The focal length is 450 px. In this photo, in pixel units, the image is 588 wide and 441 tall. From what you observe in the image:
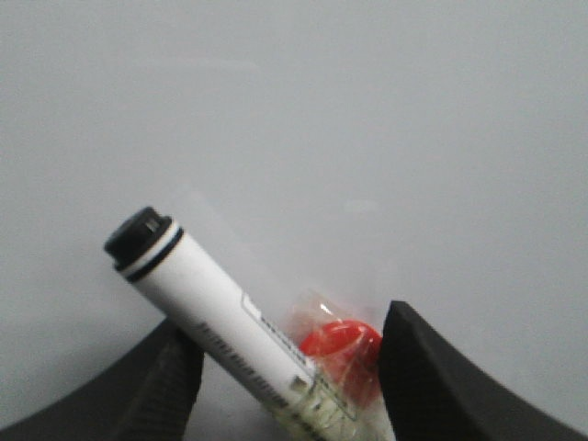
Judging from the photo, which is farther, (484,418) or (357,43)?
(357,43)

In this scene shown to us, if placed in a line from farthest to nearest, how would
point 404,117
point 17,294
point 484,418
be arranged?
point 404,117 → point 17,294 → point 484,418

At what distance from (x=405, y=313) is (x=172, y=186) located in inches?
2.68

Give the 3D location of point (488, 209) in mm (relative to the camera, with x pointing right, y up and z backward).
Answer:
(58, -2, -137)

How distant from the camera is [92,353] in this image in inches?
4.63

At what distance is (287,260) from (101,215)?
0.167 feet

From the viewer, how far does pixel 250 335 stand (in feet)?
0.290

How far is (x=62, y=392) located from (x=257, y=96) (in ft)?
0.307

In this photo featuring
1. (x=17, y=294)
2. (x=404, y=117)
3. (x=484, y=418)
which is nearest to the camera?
(x=484, y=418)

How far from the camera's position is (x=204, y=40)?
12.4cm

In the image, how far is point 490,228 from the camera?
137mm

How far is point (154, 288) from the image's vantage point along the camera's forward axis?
0.080 m

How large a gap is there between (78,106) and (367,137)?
7.8 cm

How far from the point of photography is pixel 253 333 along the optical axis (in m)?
0.089

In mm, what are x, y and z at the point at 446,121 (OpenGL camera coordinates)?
(46, 24, -137)

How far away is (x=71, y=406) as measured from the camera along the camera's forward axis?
2.68 inches

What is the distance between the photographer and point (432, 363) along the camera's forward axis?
8.3 cm

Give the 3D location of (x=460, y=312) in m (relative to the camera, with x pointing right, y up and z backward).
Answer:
(0.049, -0.033, -0.135)

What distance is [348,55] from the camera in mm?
132

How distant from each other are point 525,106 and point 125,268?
0.414 ft

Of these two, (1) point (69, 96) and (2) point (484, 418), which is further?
(1) point (69, 96)

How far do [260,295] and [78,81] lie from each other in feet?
0.244

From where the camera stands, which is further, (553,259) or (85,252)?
(553,259)
